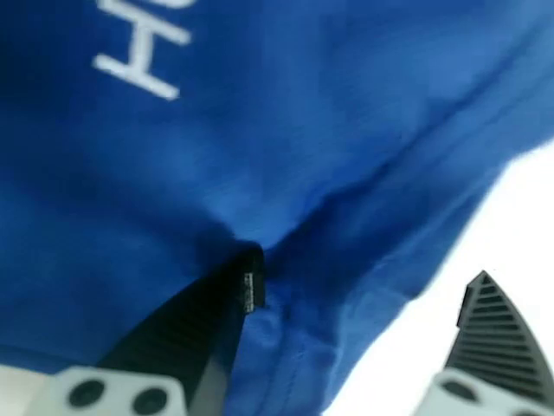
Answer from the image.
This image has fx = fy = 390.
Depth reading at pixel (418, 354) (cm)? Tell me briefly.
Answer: Roughly 16.3 centimetres.
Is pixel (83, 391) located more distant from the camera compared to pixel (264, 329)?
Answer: No.
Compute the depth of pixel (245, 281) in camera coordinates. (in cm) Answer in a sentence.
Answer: I'd estimate 11.9 centimetres.
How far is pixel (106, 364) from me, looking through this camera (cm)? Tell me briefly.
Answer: 8.3 centimetres.
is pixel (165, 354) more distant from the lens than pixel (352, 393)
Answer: No.
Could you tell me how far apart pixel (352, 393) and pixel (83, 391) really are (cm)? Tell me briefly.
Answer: Approximately 13.9 centimetres.
